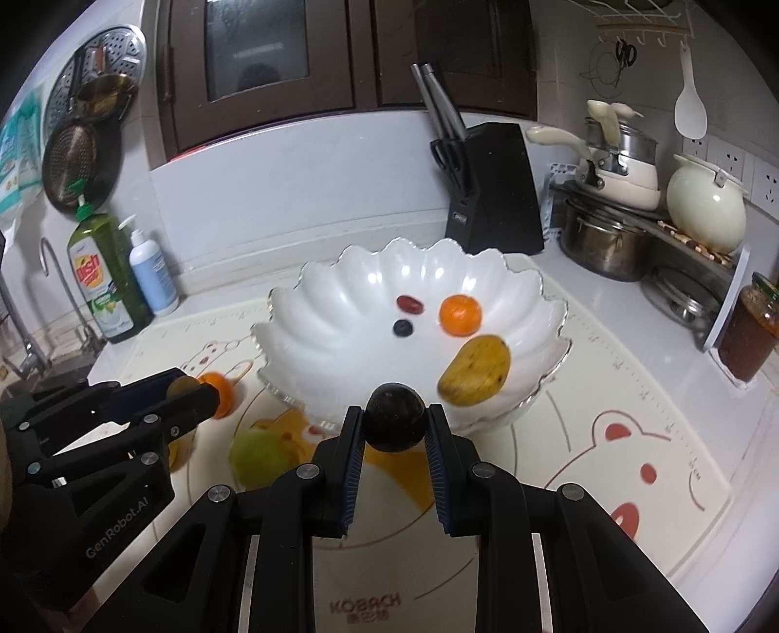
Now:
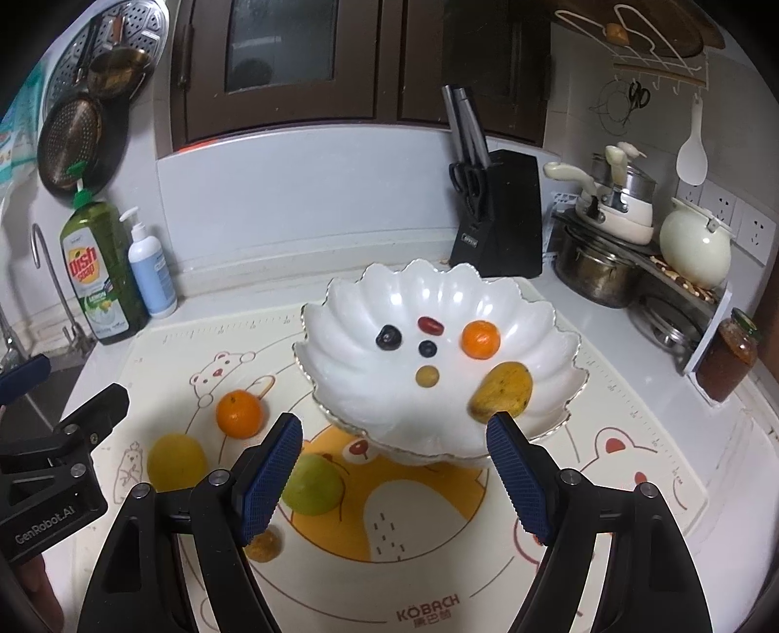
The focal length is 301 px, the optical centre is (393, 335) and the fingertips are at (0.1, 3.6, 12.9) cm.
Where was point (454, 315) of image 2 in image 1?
[436, 292]
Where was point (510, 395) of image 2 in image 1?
[481, 370]
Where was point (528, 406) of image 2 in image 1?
[504, 384]
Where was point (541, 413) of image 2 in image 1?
[518, 391]
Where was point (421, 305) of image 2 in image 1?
[400, 284]
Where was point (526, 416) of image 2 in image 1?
[501, 395]
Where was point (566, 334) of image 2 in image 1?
[553, 303]
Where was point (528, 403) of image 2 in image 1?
[505, 381]
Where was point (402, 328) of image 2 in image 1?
[380, 308]
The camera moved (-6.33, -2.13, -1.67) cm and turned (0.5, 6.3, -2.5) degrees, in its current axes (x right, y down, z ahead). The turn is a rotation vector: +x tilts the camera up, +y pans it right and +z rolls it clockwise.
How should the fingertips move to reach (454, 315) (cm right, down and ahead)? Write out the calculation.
Same point in image 1: (436, 292)
Lens distortion: small
With the camera's turn undone = (436, 292) rotated by (-0.5, -6.3, 2.5) degrees = (404, 296)
Parallax in x = 404 - 454 = -50 px
Pixels from centre = 404 - 393 = 11 px
Depth = (focal length × move right - pixels from centre × move ahead) / parallax = (301 × (-6.33) - 11 × (-1.67)) / (-50) = (-1905.33 - (-18.37)) / (-50) = -1886.96 / (-50) = 37.7 cm
Right of the camera = (x - centre x) × depth / focal length = (454 - 393) × 37.7 / 301 = 7.6 cm
Down from the camera = (y - centre y) × depth / focal length = (315 - 335) × 37.7 / 301 = -2.5 cm
From the fingertips = (right, down, depth) - fingertips = (7.6, -2.5, 37.7) - (0.1, 3.6, 12.9) = (7.5, -6.1, 24.8) cm
Between the fingers? no
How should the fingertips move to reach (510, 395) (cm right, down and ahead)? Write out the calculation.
Same point in image 1: (481, 370)
Lens distortion: too large to triangulate
Depth ≈ 25.0 cm
Right of the camera ≈ 10.4 cm
Down from the camera ≈ 5.4 cm
From the fingertips = (right, down, depth) - fingertips = (10.4, 5.4, 25.0) - (0.1, 3.6, 12.9) = (10.3, 1.8, 12.1) cm
Between the fingers? no
